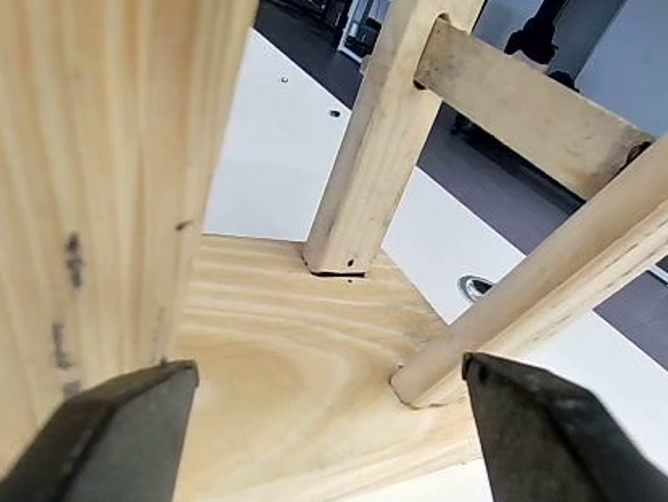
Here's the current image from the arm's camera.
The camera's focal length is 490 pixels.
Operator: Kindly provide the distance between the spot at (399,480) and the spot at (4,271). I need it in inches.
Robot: 6.4 inches.
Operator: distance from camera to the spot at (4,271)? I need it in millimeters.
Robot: 98 millimeters.
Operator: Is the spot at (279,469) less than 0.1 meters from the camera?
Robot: Nope.
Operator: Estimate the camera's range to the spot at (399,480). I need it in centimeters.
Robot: 19.5 centimeters.
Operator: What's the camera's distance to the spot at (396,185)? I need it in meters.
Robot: 0.254 meters.
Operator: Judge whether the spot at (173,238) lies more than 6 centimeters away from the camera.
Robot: Yep.
